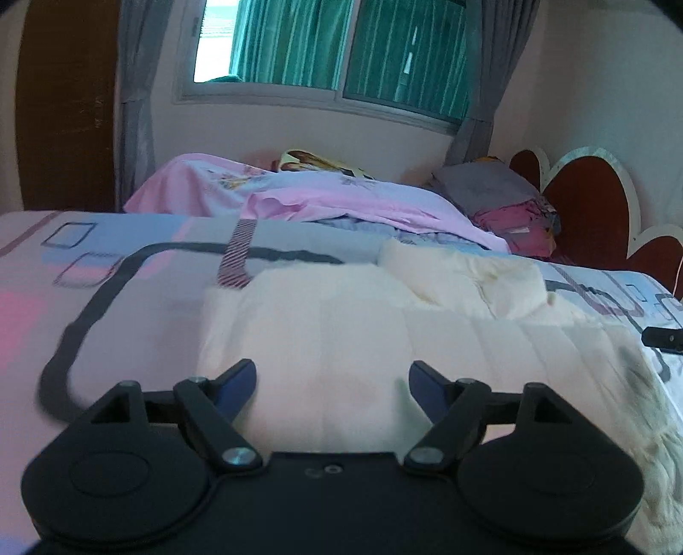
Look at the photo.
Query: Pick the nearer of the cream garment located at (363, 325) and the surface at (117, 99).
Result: cream garment located at (363, 325)
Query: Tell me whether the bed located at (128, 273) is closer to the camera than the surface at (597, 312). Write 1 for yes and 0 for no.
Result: 1
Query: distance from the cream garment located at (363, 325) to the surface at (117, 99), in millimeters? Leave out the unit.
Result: 1773
